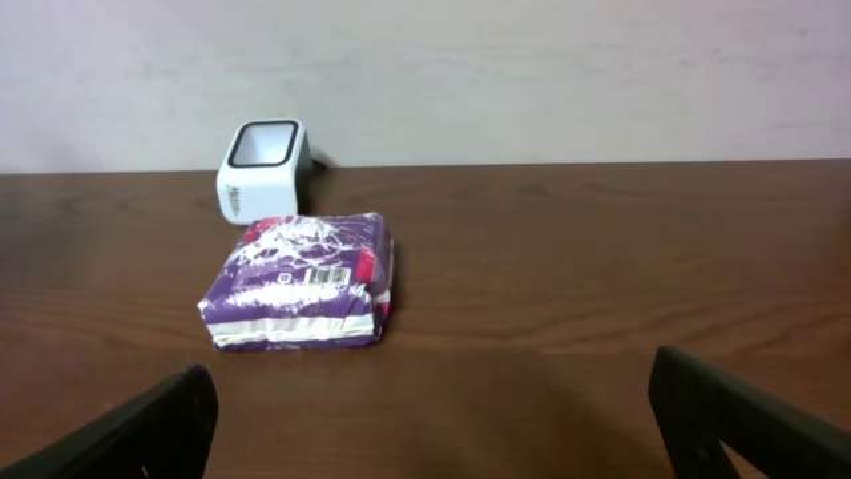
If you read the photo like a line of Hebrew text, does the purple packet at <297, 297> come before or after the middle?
after
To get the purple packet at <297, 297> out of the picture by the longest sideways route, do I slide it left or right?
right
